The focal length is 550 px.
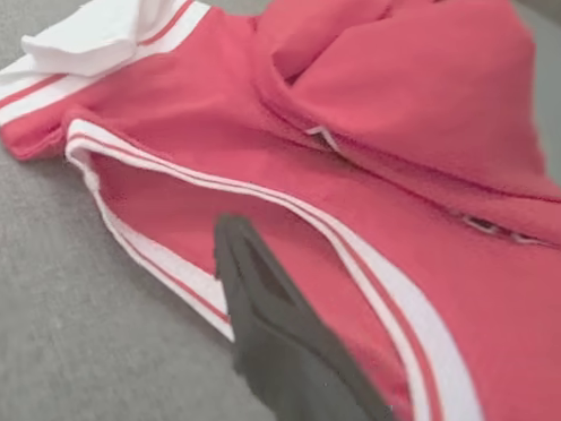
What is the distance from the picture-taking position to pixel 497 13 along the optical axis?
0.759ft

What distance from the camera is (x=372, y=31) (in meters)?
0.239

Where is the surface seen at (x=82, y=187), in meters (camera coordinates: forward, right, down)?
(0.198, -0.073, -0.008)

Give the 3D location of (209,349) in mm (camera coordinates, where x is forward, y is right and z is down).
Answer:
(180, -22, 45)

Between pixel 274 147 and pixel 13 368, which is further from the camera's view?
pixel 274 147

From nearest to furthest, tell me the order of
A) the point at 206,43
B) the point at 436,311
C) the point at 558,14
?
the point at 436,311 → the point at 206,43 → the point at 558,14

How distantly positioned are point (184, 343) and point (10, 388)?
0.185 ft

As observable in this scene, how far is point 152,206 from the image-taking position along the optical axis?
196mm

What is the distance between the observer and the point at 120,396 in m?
0.156

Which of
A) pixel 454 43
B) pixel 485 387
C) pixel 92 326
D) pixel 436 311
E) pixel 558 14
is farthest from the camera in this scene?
pixel 558 14

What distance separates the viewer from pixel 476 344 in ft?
0.669

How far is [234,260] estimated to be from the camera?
9.4cm

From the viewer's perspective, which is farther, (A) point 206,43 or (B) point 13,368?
(A) point 206,43

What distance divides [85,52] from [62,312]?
0.098 m

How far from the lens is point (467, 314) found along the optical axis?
215 mm

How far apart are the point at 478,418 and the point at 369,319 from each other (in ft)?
0.134

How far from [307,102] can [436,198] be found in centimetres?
6.8

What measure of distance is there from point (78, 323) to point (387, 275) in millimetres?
112

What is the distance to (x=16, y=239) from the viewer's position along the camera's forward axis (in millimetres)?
171

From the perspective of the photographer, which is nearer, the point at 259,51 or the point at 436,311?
the point at 436,311

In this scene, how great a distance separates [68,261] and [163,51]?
11.6 cm

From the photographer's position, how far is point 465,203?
10.15 inches

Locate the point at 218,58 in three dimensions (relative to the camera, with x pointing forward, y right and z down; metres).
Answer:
(0.259, -0.028, -0.071)
